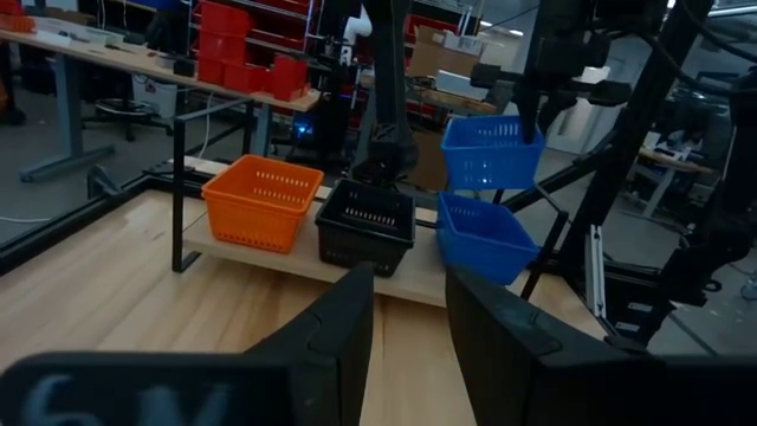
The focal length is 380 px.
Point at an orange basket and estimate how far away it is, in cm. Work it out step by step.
Pixel: (256, 228)
Edge pixels: (202, 190), (306, 213)
Size in pixels = sqrt((306 - 202)^2 + (213 - 190)^2) = 107 px
True size: about 11.2 cm
Depth = focal length * true size / size in pixels = 380 * 11.2 / 107 = 39.8 cm
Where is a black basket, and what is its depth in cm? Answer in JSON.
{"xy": [367, 213], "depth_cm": 56.8}
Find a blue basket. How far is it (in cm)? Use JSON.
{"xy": [492, 161], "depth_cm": 50.1}
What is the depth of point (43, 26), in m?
2.120
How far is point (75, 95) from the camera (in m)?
2.335
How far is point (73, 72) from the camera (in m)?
2.274
